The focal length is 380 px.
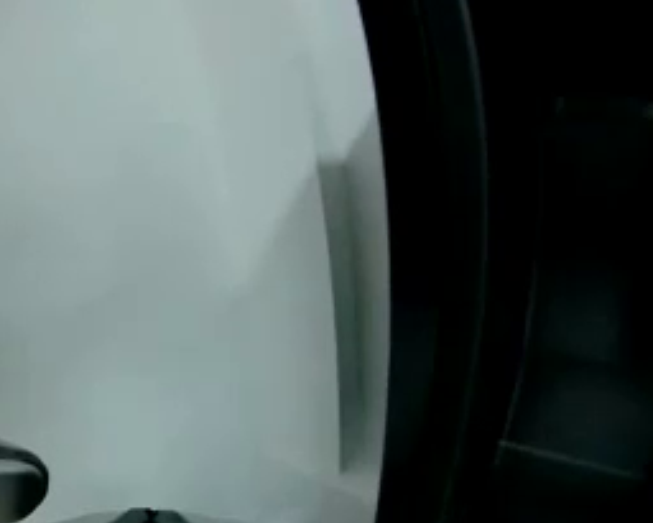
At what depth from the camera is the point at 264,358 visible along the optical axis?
23.74 inches

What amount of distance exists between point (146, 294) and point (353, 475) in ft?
1.46

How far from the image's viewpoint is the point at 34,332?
30.3cm

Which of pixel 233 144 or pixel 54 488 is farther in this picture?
pixel 233 144

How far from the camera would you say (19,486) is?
0.09m

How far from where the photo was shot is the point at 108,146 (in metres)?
0.38

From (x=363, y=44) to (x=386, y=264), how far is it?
276 mm

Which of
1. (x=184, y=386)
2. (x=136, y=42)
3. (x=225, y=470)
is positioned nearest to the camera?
(x=136, y=42)

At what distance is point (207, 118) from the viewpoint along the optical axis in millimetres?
516

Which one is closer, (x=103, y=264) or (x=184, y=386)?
(x=103, y=264)

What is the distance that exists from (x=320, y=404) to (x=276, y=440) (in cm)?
13.5

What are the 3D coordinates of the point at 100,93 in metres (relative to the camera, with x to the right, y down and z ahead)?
(-0.236, -0.204, 0.374)

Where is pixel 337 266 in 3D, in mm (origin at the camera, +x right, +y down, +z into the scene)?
(15, 6, 528)

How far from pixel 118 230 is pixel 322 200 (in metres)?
0.25

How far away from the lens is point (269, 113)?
0.48 metres

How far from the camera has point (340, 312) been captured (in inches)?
21.28

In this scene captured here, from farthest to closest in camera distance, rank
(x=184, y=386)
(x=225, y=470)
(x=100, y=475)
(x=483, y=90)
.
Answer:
(x=225, y=470) > (x=184, y=386) > (x=100, y=475) > (x=483, y=90)

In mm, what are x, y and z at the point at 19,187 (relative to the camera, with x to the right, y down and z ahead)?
(-287, -86, 293)

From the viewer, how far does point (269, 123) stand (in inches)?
19.13

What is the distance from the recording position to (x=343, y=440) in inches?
23.09

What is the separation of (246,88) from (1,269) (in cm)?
36.8

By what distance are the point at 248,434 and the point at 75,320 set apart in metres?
0.39
